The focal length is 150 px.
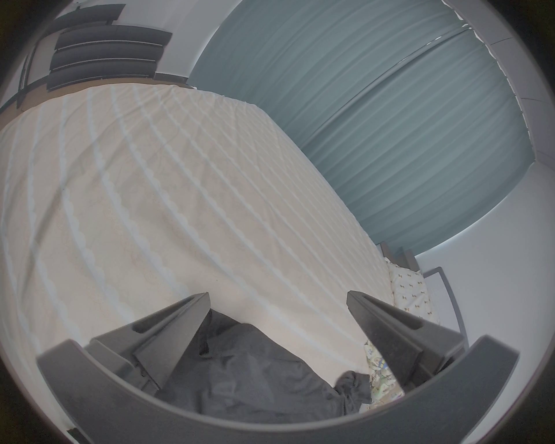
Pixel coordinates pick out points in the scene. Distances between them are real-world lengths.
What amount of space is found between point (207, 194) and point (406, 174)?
1485 millimetres

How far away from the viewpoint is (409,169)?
0.976 m

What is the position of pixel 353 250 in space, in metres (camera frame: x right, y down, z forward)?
(0.380, 0.142, 0.689)

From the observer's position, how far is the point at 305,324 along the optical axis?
11.11 inches

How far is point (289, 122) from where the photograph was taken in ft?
3.867

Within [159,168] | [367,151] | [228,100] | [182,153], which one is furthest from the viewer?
[367,151]

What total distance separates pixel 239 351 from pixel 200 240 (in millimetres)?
185

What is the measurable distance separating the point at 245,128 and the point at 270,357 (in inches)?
29.32

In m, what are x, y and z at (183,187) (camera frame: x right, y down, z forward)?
(-0.180, -0.067, 0.256)

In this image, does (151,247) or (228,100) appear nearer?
(151,247)

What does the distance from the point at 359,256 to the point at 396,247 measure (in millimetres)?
1125

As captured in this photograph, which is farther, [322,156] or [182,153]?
[322,156]

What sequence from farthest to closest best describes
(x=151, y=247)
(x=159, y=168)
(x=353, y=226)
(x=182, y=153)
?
1. (x=353, y=226)
2. (x=182, y=153)
3. (x=159, y=168)
4. (x=151, y=247)

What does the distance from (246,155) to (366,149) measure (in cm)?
110.4

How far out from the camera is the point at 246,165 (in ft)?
1.420

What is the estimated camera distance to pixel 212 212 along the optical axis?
0.276 meters

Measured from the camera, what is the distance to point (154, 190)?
8.34 inches

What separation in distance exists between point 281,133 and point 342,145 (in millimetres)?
578

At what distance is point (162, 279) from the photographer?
16.5 cm

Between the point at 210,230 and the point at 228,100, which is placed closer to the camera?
the point at 210,230

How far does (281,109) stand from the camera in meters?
1.151

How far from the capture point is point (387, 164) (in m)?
1.041

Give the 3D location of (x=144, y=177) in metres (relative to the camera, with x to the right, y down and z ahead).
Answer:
(-0.236, -0.080, 0.206)
